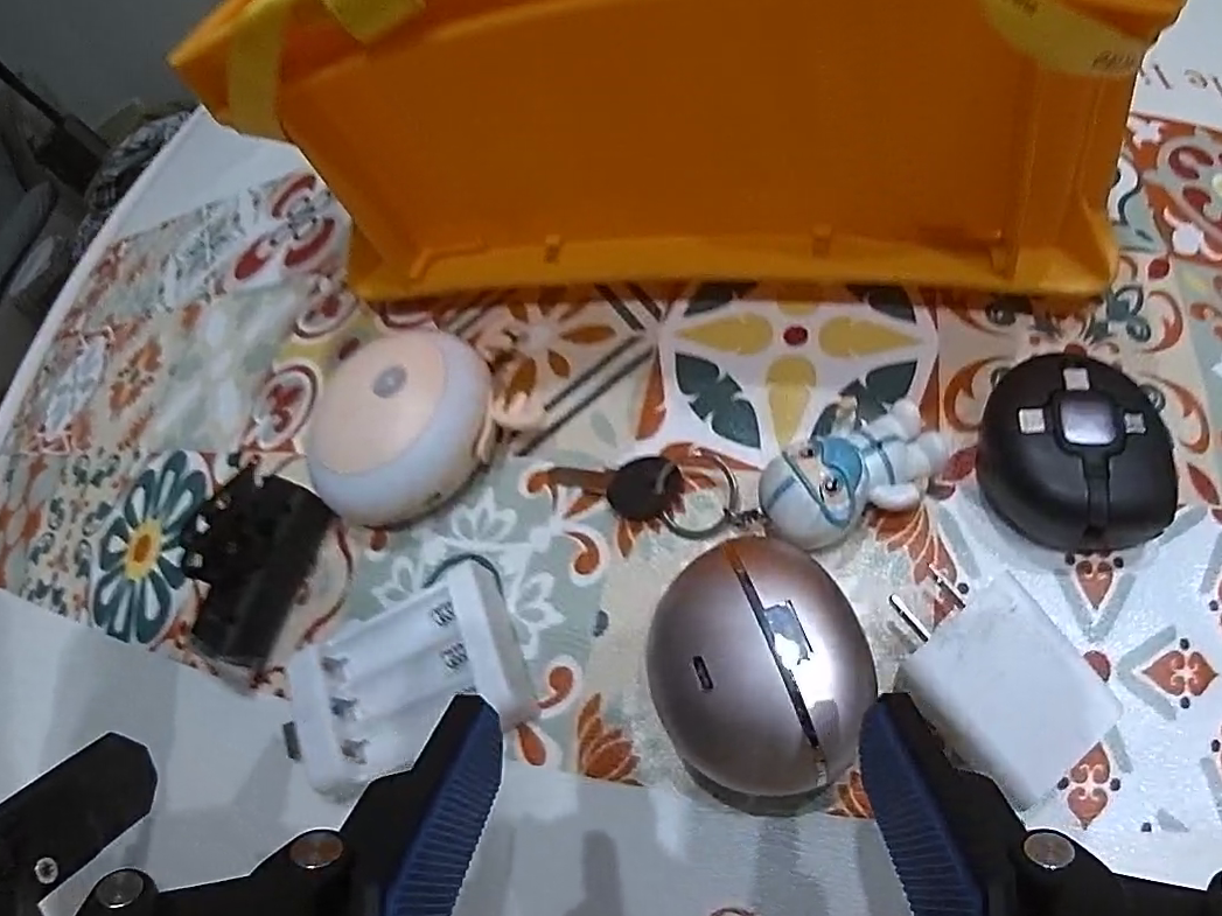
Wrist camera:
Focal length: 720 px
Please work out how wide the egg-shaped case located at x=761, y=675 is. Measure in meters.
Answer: 0.051
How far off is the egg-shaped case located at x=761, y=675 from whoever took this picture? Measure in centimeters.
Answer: 15.4
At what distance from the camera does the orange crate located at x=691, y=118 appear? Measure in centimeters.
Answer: 17.6
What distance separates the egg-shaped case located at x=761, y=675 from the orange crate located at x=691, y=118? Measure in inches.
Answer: 5.8
